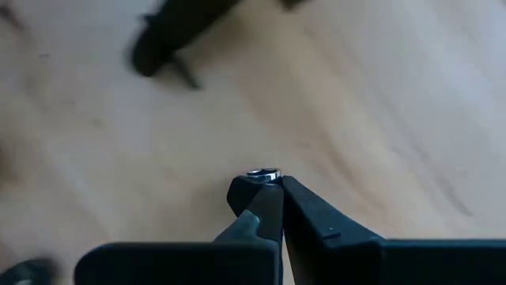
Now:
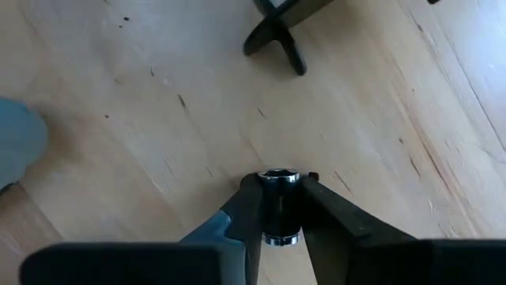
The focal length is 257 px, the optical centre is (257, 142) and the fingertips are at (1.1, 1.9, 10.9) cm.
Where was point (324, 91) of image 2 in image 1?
[221, 101]
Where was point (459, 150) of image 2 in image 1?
[368, 154]
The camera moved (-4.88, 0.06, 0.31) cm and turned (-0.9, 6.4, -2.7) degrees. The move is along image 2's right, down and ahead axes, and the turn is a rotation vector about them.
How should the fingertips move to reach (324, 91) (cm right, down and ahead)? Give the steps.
Same point in image 1: (221, 101)
Lens distortion: small
With the camera's turn undone = (221, 101) rotated by (0.9, -6.4, 2.7) degrees = (193, 94)
Disparity in x = 193 - 324 = -131 px
Pixels from centre = 193 - 257 = -64 px
Depth = (focal length * move right - pixels from centre * move ahead) / disparity = (257 * (-4.88) - (-64) * 0.31) / (-131) = (-1254.16 - (-19.84)) / (-131) = -1234.32 / (-131) = 9.4 cm
Right of the camera = (x - centre x) * depth / focal length = (324 - 257) * 9.4 / 257 = 2.5 cm
Down from the camera = (y - centre y) * depth / focal length = (91 - 142) * 9.4 / 257 = -1.9 cm
Offset = (right, down, depth) - fingertips = (2.5, -1.9, 9.4) - (1.1, 1.9, 10.9) = (1.4, -3.8, -1.5) cm
Between the fingers? no
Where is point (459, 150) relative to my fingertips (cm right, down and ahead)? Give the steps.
Same point in image 1: (368, 154)
Lens distortion: small
With the camera's turn undone = (368, 154) rotated by (0.9, -6.4, 2.7) degrees = (335, 154)
Disparity in x = 335 - 459 = -124 px
Pixels from centre = 335 - 257 = 78 px
Depth = (focal length * move right - pixels from centre * move ahead) / disparity = (257 * (-4.88) - 78 * 0.31) / (-124) = (-1254.16 - 24.18) / (-124) = -1278.34 / (-124) = 10.3 cm
Right of the camera = (x - centre x) * depth / focal length = (459 - 257) * 10.3 / 257 = 8.1 cm
Down from the camera = (y - centre y) * depth / focal length = (150 - 142) * 10.3 / 257 = 0.3 cm
Offset = (right, down, depth) - fingertips = (8.1, 0.3, 10.3) - (1.1, 1.9, 10.9) = (7.0, -1.6, -0.6) cm
Between the fingers? no
